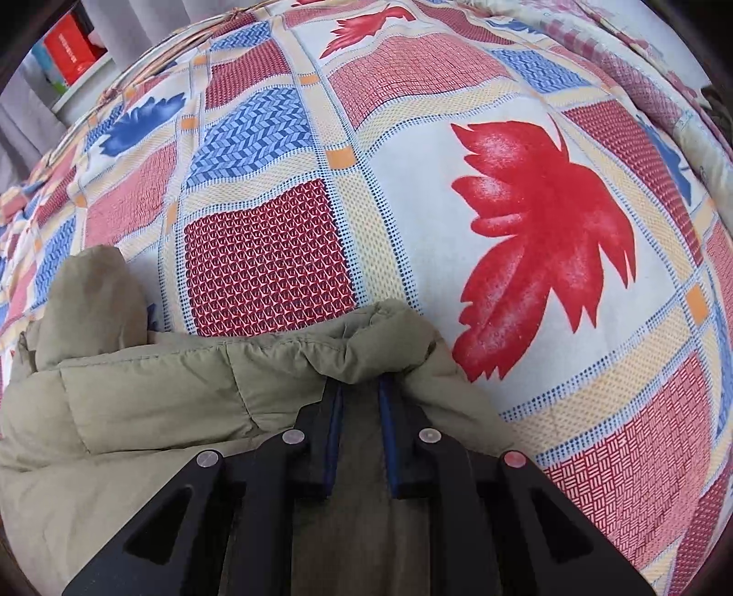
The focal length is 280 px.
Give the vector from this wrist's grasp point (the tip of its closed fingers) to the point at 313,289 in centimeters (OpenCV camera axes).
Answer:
(-2.3, -4.8, 0.4)

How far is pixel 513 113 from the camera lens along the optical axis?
121 millimetres

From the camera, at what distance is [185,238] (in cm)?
14.6

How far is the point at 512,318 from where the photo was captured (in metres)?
0.102

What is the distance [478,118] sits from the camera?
12.6 cm

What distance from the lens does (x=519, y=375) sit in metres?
0.097

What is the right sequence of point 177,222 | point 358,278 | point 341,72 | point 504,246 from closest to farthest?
point 504,246 → point 358,278 → point 177,222 → point 341,72

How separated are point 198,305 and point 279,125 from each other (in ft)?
0.453

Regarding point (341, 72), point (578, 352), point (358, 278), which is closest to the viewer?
point (578, 352)

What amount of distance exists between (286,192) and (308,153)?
0.107 ft

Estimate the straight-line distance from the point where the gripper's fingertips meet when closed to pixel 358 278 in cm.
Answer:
5.3

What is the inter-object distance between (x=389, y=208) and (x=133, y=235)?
0.191m

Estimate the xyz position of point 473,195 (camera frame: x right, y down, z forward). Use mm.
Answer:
(54, -55, 117)

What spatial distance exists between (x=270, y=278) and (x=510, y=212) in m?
0.120

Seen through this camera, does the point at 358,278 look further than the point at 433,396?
Yes

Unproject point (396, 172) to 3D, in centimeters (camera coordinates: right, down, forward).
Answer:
(1.9, -7.4, 13.4)

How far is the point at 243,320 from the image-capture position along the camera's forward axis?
132 millimetres

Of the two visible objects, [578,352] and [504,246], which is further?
[504,246]

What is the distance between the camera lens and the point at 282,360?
9.9cm

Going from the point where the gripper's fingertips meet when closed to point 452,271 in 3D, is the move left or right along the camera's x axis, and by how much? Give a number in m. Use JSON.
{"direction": "right", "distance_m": 0.039}

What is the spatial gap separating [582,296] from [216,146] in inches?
9.80

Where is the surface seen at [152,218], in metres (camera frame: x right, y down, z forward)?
(-0.154, -0.071, 0.161)

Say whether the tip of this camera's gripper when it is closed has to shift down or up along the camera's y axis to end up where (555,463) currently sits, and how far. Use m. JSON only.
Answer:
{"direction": "down", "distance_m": 0.023}

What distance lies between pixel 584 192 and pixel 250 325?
7.11 inches

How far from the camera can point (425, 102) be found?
138 mm

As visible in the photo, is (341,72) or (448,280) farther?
(341,72)

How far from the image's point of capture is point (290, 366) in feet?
0.326
